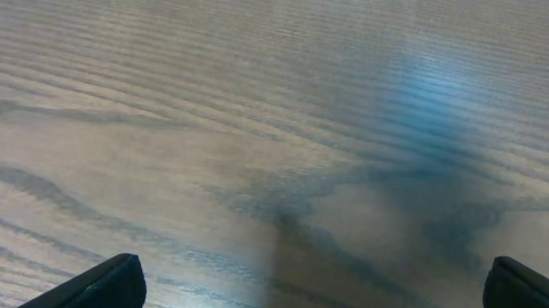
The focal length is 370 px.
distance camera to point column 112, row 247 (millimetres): 208
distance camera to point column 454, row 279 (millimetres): 181
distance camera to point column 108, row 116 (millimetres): 240
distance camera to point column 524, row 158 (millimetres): 199
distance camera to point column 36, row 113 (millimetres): 246
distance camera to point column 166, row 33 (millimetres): 260
